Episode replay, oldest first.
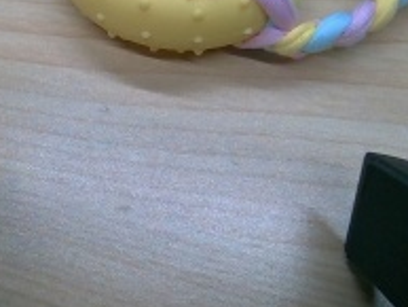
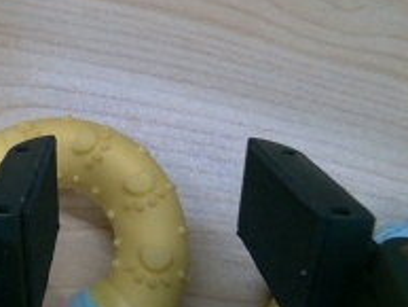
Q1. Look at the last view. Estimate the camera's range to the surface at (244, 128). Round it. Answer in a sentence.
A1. It's about 14cm away.

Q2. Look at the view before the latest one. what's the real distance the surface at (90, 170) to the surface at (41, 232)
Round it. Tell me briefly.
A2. Roughly 2cm in a straight line.

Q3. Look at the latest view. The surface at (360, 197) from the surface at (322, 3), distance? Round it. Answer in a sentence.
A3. The distance is about 7cm.

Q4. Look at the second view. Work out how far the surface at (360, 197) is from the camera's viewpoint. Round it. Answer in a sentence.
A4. It's roughly 14cm from the lens.

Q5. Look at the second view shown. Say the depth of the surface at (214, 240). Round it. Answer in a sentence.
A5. Its depth is about 13cm.

